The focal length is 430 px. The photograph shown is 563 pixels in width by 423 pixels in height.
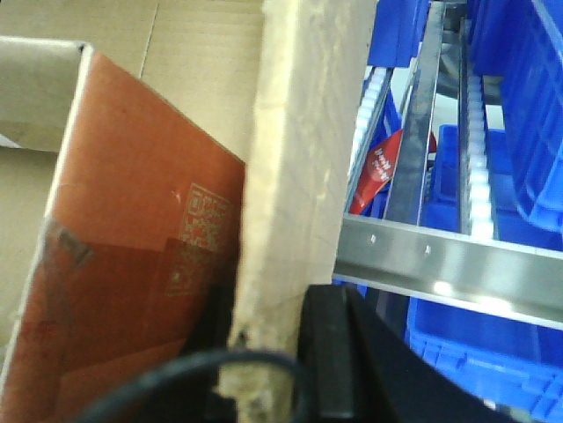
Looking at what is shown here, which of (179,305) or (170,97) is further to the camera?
(170,97)

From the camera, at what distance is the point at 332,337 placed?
0.090 m

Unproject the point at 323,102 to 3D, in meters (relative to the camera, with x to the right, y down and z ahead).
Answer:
(0.011, -0.025, 0.116)

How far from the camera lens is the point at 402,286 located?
18.39 inches

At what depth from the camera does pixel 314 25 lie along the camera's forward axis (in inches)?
3.82

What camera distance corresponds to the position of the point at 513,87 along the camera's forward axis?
645mm

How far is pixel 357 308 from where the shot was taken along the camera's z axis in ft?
0.331

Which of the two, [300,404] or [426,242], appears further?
[426,242]

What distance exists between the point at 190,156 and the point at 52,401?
0.217 feet

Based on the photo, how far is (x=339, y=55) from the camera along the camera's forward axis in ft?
0.443

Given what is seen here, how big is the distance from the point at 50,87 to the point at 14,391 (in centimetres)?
9.1

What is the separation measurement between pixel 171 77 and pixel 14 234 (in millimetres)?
145

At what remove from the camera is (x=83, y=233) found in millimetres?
85

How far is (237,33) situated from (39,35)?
0.501 ft

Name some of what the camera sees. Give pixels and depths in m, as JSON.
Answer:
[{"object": "box wall", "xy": [299, 132], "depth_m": 0.094}]

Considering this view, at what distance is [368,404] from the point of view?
0.078 m

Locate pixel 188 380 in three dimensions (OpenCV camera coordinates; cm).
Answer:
(-1.7, 3.3, 7.9)
